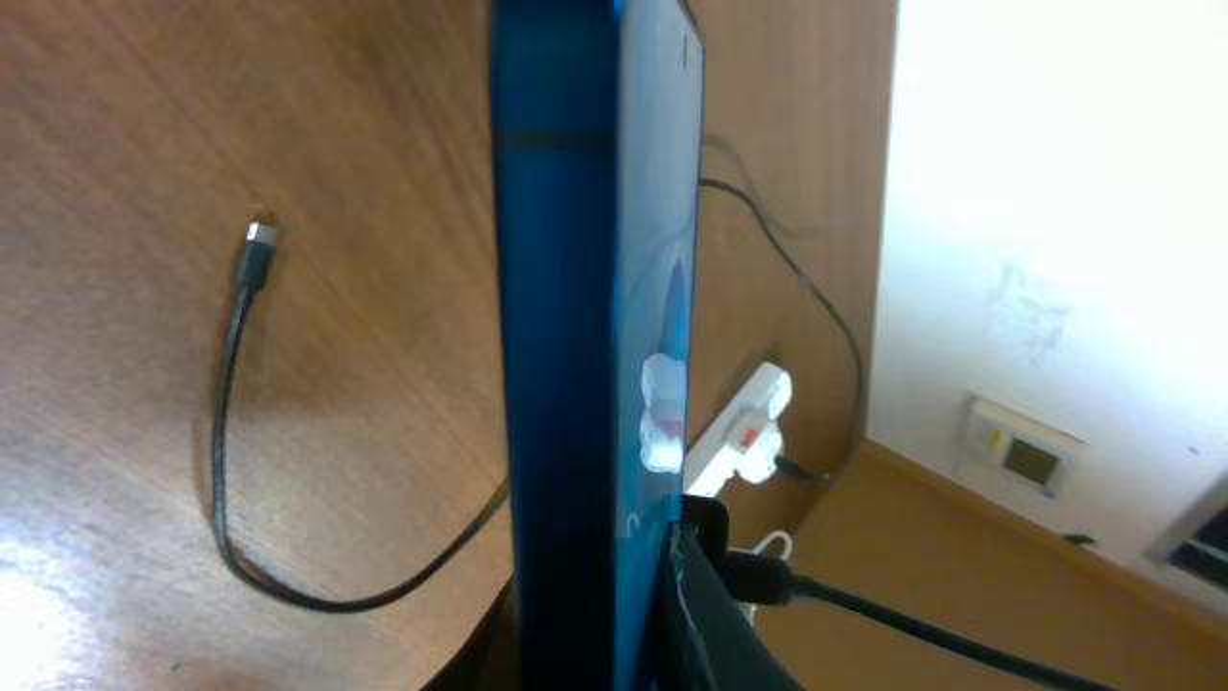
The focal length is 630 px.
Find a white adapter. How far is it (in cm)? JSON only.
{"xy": [739, 444], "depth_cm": 55.1}
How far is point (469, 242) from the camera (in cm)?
30.5
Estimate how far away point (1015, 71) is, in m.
0.472
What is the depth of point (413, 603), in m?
0.388
